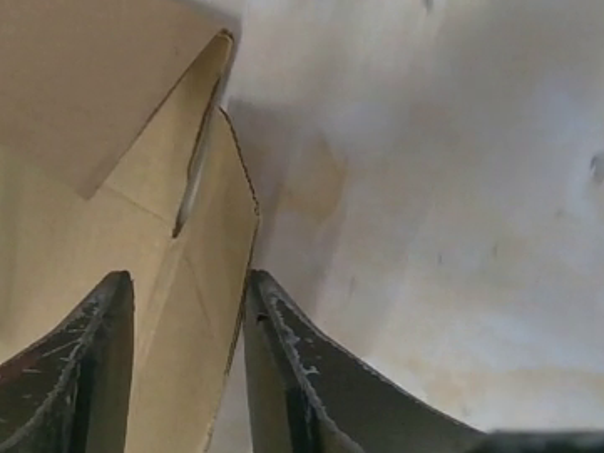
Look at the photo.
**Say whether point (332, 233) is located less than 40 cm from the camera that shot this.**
yes

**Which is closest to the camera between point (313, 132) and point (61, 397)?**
point (61, 397)

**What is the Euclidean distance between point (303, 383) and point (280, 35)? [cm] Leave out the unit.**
8.8

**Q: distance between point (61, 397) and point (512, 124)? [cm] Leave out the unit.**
9.9

